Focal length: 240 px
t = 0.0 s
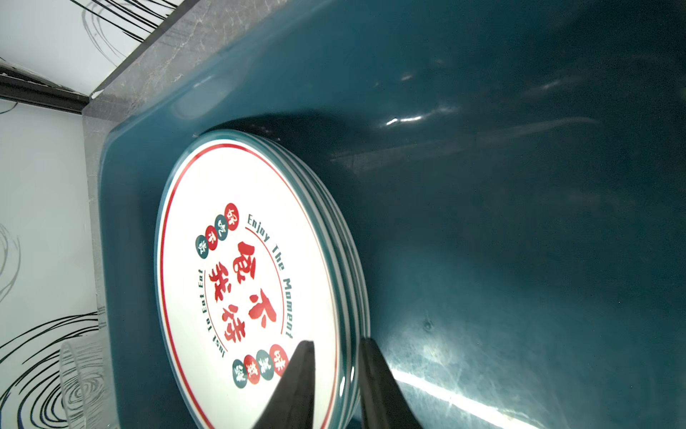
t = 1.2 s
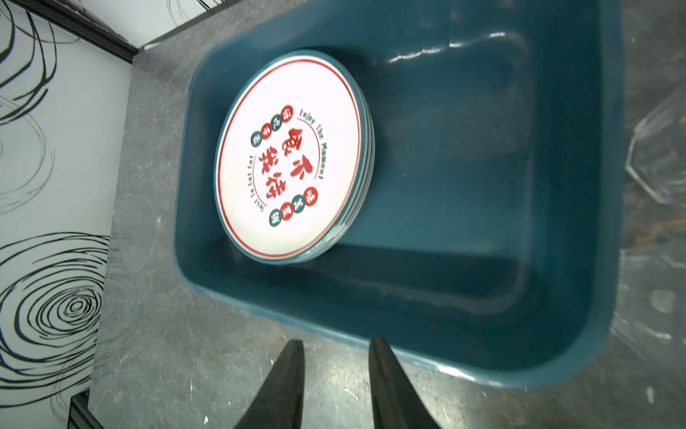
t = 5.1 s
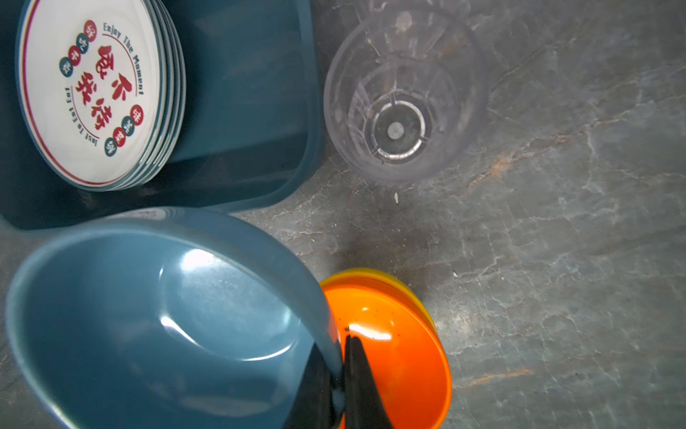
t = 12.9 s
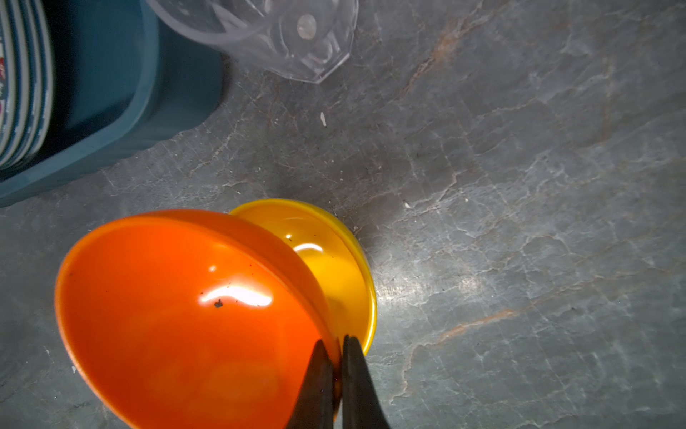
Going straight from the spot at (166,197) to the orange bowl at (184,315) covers 140 mm.
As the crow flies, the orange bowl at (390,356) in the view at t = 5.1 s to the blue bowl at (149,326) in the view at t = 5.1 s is 150 mm.
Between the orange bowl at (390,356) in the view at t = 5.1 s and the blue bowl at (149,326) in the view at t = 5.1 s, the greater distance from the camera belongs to the orange bowl.
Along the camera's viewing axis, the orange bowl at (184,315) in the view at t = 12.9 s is 121 mm out.
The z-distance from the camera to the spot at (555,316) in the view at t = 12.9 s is 158 mm.
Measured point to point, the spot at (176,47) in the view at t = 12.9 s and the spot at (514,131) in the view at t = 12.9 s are 194 mm apart.
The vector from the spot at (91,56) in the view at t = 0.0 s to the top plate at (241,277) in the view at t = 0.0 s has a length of 487 mm.
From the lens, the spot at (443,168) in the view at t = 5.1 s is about 207 mm away.
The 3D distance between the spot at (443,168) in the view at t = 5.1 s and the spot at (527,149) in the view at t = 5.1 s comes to 64 mm.
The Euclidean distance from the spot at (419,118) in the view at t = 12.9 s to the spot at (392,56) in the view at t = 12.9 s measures 40 mm.
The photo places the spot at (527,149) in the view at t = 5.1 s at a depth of 191 mm.
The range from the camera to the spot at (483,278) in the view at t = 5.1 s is 210 mm.
